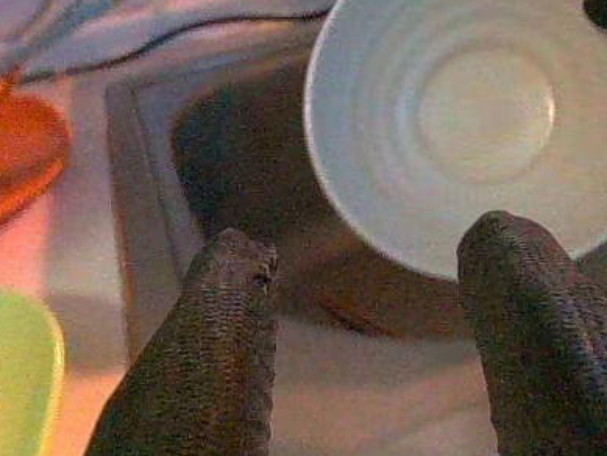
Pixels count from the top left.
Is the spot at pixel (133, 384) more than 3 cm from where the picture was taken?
Yes
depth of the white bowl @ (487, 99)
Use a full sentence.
Seen from the camera, the white bowl @ (487, 99) lies at a depth of 31.3 cm.
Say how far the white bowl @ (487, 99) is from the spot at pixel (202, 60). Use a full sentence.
Going straight from the white bowl @ (487, 99) to the spot at pixel (202, 60) covers 24.6 cm.
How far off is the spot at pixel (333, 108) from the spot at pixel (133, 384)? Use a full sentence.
The actual distance between the spot at pixel (133, 384) and the spot at pixel (333, 108) is close to 24.7 cm.
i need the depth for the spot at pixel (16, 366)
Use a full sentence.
The camera sees the spot at pixel (16, 366) at a depth of 19.6 cm.
